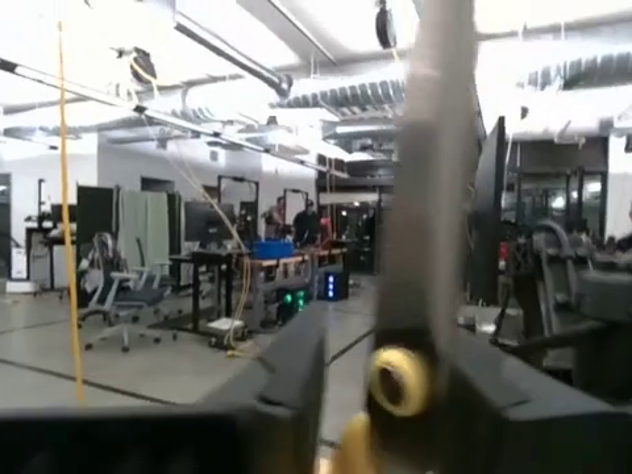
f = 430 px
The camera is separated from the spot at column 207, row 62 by 473.3 cm.
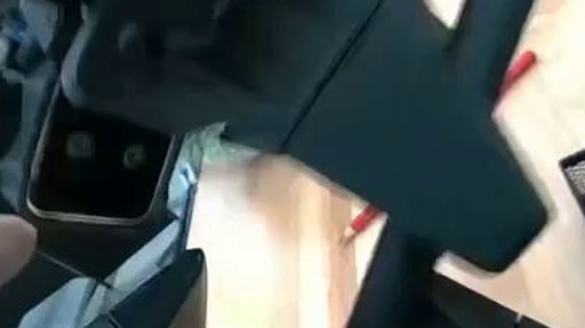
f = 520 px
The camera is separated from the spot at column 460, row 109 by 7.2 cm.
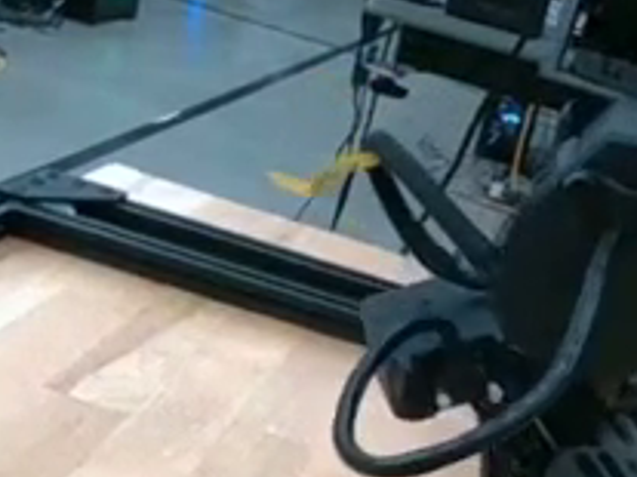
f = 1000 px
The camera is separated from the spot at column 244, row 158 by 371.3 cm.
